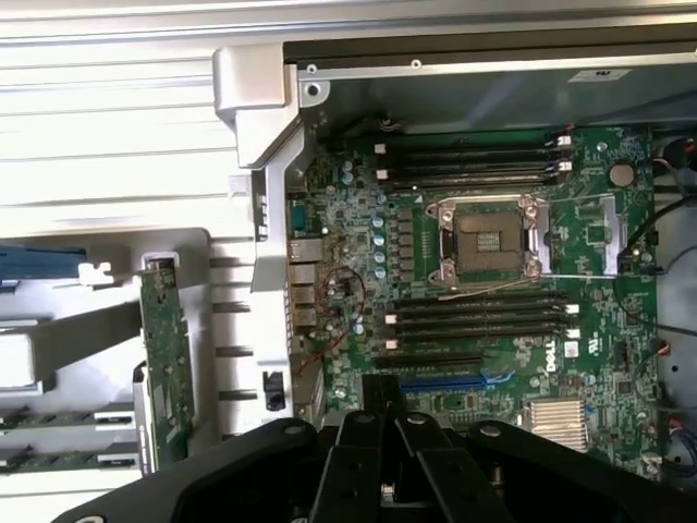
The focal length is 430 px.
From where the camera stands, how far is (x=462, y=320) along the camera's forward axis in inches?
14.08

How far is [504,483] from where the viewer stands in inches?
3.78

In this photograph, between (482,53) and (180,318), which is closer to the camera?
(482,53)

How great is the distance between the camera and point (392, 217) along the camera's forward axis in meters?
0.356

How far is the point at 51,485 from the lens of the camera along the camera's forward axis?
0.382 metres

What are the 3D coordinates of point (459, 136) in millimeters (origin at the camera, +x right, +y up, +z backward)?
(92, 107, -352)

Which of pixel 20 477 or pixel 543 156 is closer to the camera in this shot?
pixel 543 156

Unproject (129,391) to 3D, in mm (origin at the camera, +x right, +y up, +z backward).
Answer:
(-192, -110, -373)

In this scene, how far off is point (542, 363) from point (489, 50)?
262mm

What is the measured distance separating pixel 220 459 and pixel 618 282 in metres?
0.362

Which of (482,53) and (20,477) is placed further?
(20,477)

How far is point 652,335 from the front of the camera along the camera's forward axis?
1.184ft

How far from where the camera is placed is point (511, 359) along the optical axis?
0.362 meters

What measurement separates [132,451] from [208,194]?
9.01 inches

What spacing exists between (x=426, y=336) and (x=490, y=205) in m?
0.121

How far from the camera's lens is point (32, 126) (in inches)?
14.67

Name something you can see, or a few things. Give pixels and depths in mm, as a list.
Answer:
- ram (66,420): 362 mm

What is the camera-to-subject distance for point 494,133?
0.353m
